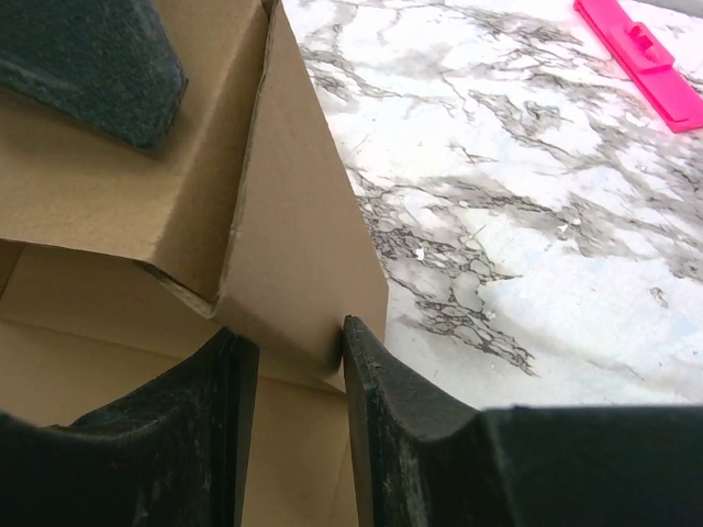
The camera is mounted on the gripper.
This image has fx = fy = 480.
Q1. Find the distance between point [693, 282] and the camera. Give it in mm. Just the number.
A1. 267

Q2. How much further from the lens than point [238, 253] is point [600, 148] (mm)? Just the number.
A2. 242

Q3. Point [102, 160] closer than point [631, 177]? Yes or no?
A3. yes

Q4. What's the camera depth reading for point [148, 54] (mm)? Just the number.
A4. 64

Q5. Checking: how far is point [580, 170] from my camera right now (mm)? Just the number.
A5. 315

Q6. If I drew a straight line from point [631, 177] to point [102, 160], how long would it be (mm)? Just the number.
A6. 319

